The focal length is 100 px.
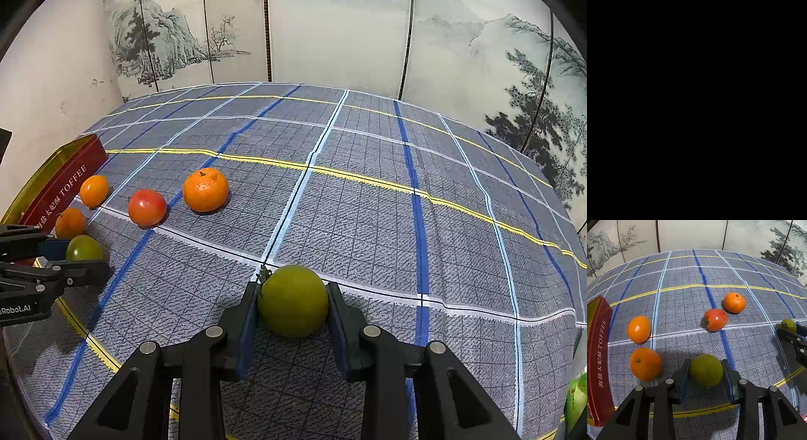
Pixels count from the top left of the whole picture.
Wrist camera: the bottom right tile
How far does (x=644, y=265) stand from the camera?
0.978 feet

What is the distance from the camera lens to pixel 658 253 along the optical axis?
0.370 meters

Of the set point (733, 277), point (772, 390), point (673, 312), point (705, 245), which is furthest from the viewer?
point (705, 245)

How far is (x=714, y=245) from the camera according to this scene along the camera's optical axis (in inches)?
24.04

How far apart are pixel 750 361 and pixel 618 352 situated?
8.09 inches

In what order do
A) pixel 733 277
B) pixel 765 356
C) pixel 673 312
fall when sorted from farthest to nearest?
pixel 733 277
pixel 673 312
pixel 765 356

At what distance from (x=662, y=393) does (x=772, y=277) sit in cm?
45.1

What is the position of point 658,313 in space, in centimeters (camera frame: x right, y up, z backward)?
(-6.6, 2.8, -17.0)

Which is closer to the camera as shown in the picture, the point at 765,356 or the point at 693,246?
the point at 765,356

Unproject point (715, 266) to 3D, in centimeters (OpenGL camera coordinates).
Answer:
(5.4, 19.6, -27.3)

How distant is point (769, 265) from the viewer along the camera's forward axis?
1.238 ft

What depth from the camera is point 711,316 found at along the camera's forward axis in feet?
0.441

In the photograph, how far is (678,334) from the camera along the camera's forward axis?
150 mm

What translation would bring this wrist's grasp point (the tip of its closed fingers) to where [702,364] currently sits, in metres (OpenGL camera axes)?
(-0.005, 0.006, 0.031)

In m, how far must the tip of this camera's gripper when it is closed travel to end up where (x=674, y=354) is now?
0.042

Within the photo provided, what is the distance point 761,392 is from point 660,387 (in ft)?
0.261

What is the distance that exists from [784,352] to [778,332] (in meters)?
0.039

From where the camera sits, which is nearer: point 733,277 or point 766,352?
point 766,352

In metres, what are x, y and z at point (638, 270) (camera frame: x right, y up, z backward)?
(-0.210, 0.211, -0.279)

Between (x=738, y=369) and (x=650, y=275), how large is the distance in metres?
0.306

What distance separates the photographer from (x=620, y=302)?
19.3 centimetres

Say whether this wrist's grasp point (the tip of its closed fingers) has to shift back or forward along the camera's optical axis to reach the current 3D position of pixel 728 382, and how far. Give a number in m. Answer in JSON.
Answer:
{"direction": "back", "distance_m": 0.052}

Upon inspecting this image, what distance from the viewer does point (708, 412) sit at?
0.094 metres

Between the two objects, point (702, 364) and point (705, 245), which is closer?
point (702, 364)

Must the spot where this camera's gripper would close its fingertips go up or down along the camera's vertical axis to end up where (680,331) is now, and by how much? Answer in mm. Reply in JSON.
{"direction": "up", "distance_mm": 39}

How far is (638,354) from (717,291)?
18.3 cm

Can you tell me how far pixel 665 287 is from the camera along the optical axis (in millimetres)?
210
